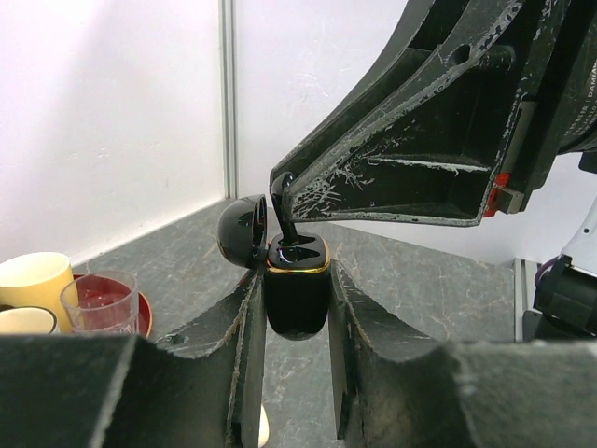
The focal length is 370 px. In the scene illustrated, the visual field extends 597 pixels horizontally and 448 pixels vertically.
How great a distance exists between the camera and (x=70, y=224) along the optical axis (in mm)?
656

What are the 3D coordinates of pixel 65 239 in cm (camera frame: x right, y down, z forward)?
(-43.1, 2.5, 65.5)

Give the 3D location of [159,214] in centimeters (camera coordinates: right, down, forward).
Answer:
(-33.2, -2.6, 83.6)

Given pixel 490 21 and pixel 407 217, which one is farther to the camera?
pixel 407 217

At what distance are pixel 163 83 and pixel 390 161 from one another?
2.478 feet

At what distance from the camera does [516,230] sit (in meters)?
0.742

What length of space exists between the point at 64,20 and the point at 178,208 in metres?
0.428

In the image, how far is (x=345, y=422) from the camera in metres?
0.084

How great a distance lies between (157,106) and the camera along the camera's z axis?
76.4 cm

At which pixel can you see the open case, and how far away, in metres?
[297, 297], 0.119 metres

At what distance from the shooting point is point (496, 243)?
76.8 centimetres

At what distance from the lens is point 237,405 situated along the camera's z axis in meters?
0.073

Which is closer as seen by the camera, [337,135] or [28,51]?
[337,135]

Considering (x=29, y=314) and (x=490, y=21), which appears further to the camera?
(x=29, y=314)

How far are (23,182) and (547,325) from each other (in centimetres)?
79.4

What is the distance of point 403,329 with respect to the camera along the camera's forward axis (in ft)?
0.277

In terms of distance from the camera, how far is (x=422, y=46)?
0.484 ft

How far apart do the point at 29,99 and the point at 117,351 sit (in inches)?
27.22

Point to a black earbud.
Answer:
(282, 219)
